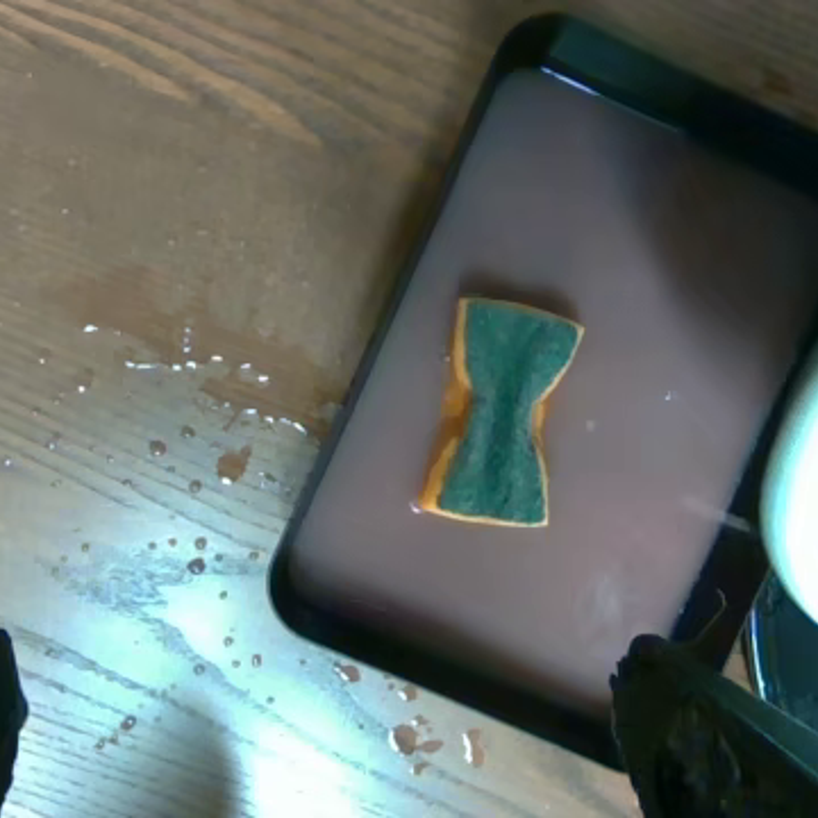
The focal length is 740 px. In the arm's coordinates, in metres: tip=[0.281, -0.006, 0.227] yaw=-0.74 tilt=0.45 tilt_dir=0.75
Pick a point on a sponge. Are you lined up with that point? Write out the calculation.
Sponge: pixel (512, 348)
Going straight down, the gripper lands at: (297, 479)
Error right in the image ≈ 0.088 m
Error up in the image ≈ 0.058 m
Image right, in the arm's axes = (cos(yaw), sin(yaw)) = (cos(-0.74), sin(-0.74)) = (0.738, -0.674)
Image up, in the arm's axes = (-sin(yaw), cos(yaw)) = (0.674, 0.738)
Move = error right × image right + error up × image up = 0.088 × (0.738, -0.674) + 0.058 × (0.674, 0.738) = (0.104, -0.017) m
Target = tip + move = (0.281, -0.006) + (0.104, -0.017) = (0.385, -0.023) m
Distance to move = √(0.104² + (-0.017)²) = 0.105 m
Lined up (within 0.02 m)? 0.105 ≥ 0.02, so no
